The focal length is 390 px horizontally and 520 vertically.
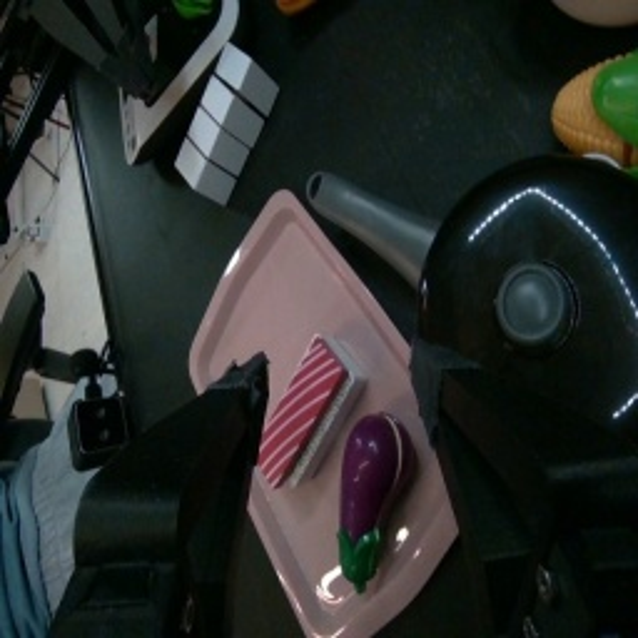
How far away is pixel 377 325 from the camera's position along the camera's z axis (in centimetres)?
26.0

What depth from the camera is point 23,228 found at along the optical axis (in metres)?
2.887

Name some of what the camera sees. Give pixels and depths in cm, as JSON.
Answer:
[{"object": "pink tray", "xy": [297, 312], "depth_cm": 30.3}, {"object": "striped cake slice", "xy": [312, 407], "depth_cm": 24.5}, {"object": "black pot lid", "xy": [534, 302], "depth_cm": 16.1}, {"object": "purple eggplant", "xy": [370, 477], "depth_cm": 22.0}]

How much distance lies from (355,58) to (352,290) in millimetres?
140

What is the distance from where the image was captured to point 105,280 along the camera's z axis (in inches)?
18.84

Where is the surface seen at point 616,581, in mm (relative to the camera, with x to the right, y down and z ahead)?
(50, 33, 65)

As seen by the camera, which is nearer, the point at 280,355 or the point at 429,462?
the point at 429,462

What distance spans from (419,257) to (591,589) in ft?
0.554

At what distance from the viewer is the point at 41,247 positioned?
2.663 m

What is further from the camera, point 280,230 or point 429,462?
point 280,230

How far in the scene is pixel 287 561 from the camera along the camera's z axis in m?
0.275

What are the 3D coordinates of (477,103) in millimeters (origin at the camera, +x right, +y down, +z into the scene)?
(100, -102, 245)

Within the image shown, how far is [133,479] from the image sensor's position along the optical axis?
75 mm

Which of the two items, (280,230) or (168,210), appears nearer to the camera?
(280,230)

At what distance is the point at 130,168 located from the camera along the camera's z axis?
47.2 centimetres

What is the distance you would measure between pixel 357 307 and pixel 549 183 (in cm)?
13.3

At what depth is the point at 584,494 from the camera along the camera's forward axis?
7.0 centimetres

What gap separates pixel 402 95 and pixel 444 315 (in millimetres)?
145
